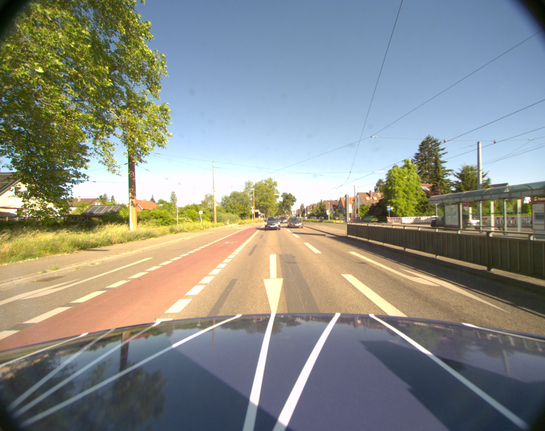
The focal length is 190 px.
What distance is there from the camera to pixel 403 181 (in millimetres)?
37521

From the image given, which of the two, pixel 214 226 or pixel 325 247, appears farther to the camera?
pixel 214 226

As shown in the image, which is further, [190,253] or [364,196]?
[364,196]

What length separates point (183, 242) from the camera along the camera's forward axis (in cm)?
1387

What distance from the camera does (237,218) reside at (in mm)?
49885

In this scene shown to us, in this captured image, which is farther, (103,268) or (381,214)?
(381,214)

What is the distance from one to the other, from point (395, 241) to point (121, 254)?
40.1 ft

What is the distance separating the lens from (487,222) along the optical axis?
49.5ft

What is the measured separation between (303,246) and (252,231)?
476 inches

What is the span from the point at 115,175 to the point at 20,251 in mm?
5709

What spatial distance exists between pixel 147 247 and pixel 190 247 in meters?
2.45

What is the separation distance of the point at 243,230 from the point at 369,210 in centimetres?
3702

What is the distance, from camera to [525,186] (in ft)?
33.6

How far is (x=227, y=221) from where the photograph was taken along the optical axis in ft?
129

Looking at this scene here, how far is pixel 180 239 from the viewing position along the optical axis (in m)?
14.5

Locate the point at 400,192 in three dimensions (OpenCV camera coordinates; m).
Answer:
(24.08, -4.78, 36.38)

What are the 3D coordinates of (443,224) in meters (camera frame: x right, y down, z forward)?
(14.30, 0.60, 16.09)

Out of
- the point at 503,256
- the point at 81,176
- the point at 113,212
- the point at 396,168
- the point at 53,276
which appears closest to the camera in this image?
the point at 503,256

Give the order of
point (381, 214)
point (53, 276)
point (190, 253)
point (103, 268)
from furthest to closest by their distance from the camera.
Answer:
point (381, 214) → point (190, 253) → point (103, 268) → point (53, 276)

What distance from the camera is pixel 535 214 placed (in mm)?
10145

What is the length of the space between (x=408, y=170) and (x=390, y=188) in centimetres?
569

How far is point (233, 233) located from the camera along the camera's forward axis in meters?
19.7

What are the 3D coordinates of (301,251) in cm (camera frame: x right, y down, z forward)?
(132, 157, 900)
